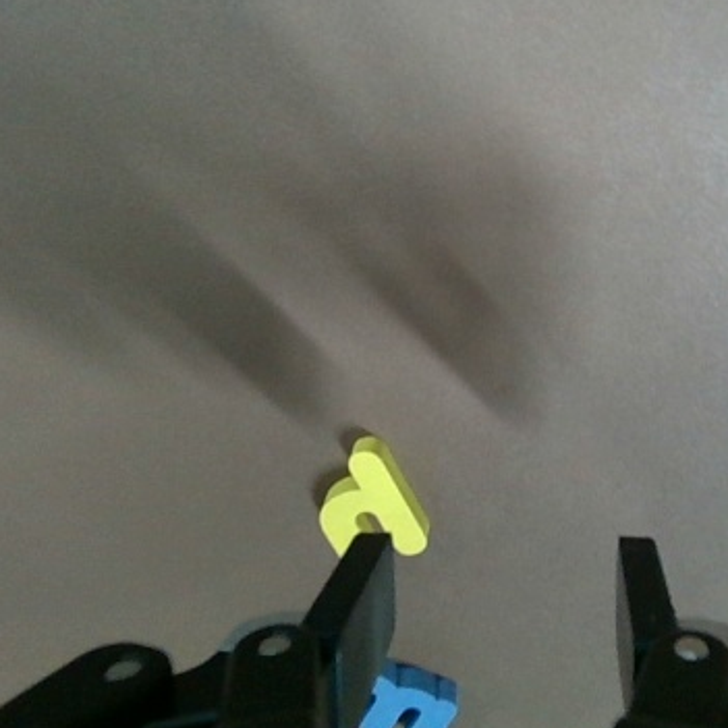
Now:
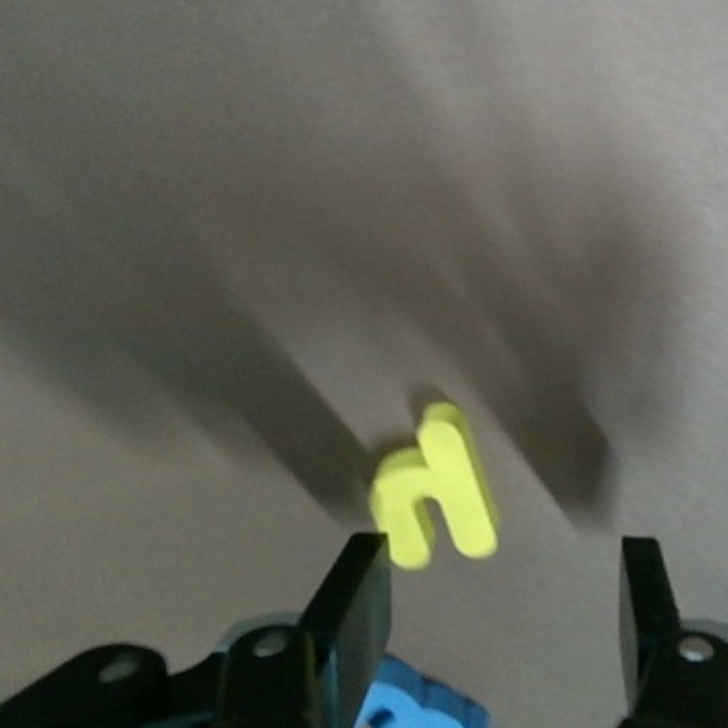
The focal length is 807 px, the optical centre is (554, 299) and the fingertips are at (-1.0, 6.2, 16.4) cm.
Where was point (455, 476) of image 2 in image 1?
[385, 494]
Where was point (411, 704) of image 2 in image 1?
[388, 685]
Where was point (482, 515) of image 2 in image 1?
[413, 522]
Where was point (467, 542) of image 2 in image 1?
[403, 544]
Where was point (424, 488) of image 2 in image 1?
[362, 506]
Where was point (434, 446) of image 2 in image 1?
[363, 473]
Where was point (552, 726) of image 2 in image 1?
[511, 687]
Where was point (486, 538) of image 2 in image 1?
[419, 540]
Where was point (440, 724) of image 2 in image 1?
[416, 699]
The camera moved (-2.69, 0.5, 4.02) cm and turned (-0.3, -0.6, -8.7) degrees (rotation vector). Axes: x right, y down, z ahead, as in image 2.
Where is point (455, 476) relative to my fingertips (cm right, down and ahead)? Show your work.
In image 1: (385, 494)
Lens distortion: small
Corrected for the turn = (385, 494) rotated by (0.3, 0.6, 8.7) degrees = (367, 462)
Disparity in x = 367 - 455 = -88 px
Pixels from centre = 367 - 554 = -187 px
Depth = (focal length * move right - pixels from centre * move ahead) / disparity = (807 * (-2.69) - (-187) * 4.02) / (-88) = (-2170.83 - (-751.74)) / (-88) = -1419.09 / (-88) = 16.1 cm
Right of the camera = (x - centre x) * depth / focal length = (455 - 554) * 16.1 / 807 = -2.0 cm
Down from the camera = (y - centre y) * depth / focal length = (476 - 299) * 16.1 / 807 = 3.5 cm
From the fingertips = (right, down, depth) - fingertips = (-2.0, 3.5, 16.1) - (-1.0, 6.2, 16.4) = (-1.0, -2.7, -0.3) cm
Would the fingertips close on that exact spot? no
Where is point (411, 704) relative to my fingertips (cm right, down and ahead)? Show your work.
In image 1: (388, 685)
Lens distortion: small
Corrected for the turn = (388, 685) rotated by (0.3, 0.6, 8.7) degrees = (341, 650)
Disparity in x = 341 - 411 = -70 px
Pixels from centre = 341 - 554 = -213 px
Depth = (focal length * move right - pixels from centre * move ahead) / disparity = (807 * (-2.69) - (-213) * 4.02) / (-70) = (-2170.83 - (-856.26)) / (-70) = -1314.57 / (-70) = 18.8 cm
Right of the camera = (x - centre x) * depth / focal length = (411 - 554) * 18.8 / 807 = -3.3 cm
Down from the camera = (y - centre y) * depth / focal length = (704 - 299) * 18.8 / 807 = 9.4 cm
From the fingertips = (right, down, depth) - fingertips = (-3.3, 9.4, 18.8) - (-1.0, 6.2, 16.4) = (-2.3, 3.2, 2.4) cm
Would the fingertips close on that exact spot? no
